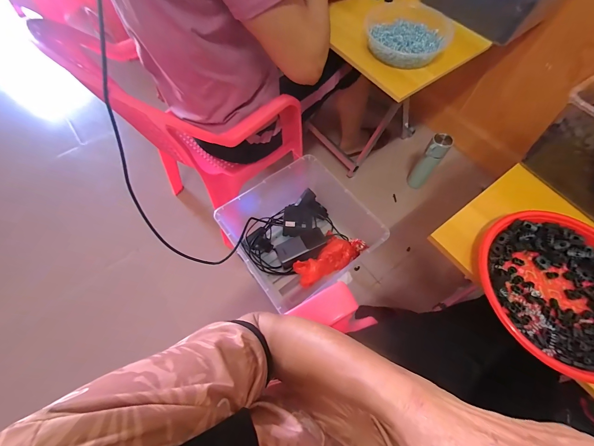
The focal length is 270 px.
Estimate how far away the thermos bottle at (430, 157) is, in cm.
102.3
